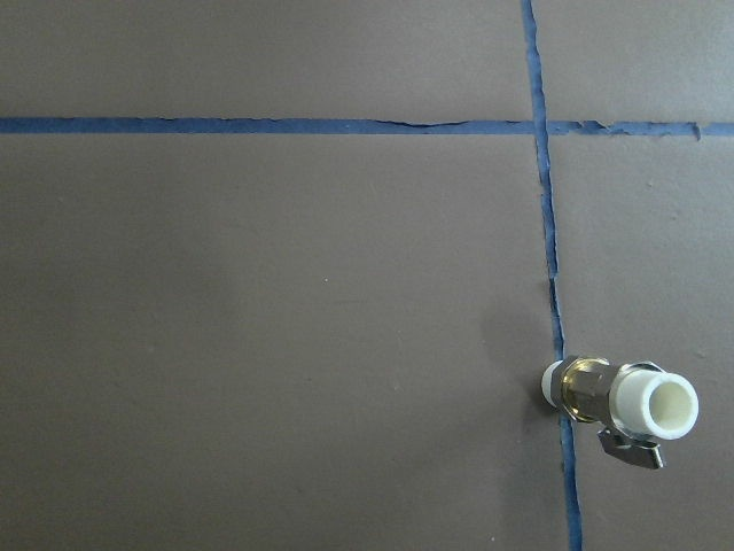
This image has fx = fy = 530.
camera-to-spot at pixel (713, 195) distance	0.39 meters
the spot at pixel (497, 24) observed depth	0.37 meters
range to the spot at pixel (398, 520)	0.33 meters
